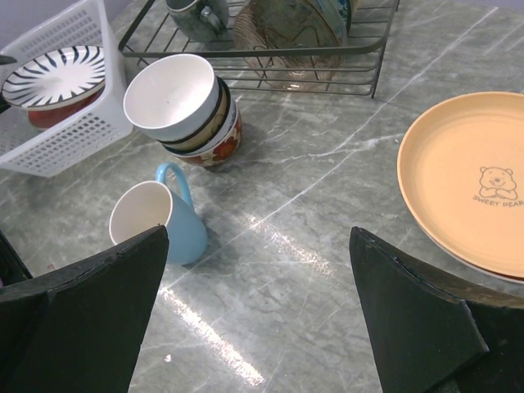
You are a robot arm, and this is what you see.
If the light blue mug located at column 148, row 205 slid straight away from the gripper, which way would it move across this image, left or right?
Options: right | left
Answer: left
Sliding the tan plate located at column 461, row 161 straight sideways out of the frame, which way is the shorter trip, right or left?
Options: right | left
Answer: right
